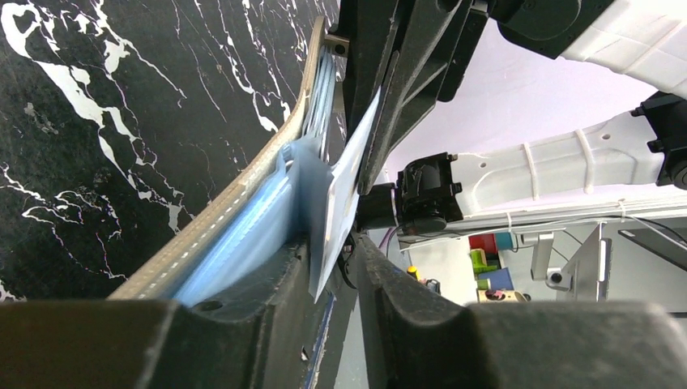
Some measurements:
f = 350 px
**How far away does point <343, 213> sit from the point where this was shot? Give it in cm.**
14.0 cm or so.

**Distance from camera: which is greater, point <210, 143> or point <80, 153>?**
Point <210, 143> is farther.

**I want to know how far point <59, 223> is from point <210, 143>. Give it in cm.**
approx 10.7 cm

